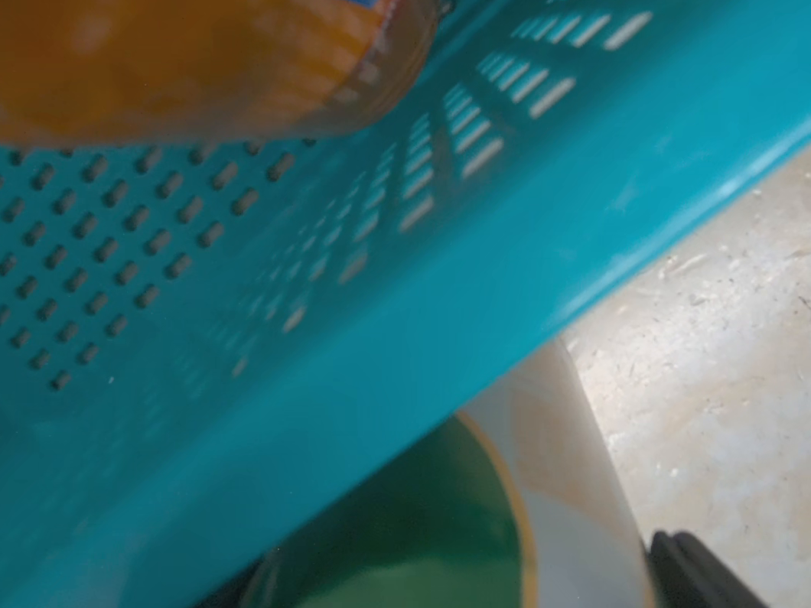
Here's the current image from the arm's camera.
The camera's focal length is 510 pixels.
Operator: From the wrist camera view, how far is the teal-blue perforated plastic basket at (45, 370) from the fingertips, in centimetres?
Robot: Around 15.2 cm.
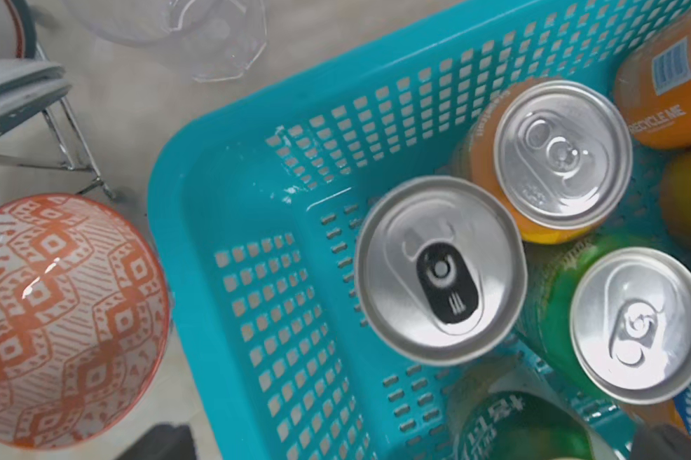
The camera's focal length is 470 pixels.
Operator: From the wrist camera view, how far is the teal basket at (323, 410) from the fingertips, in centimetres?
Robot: Around 15.8 cm.
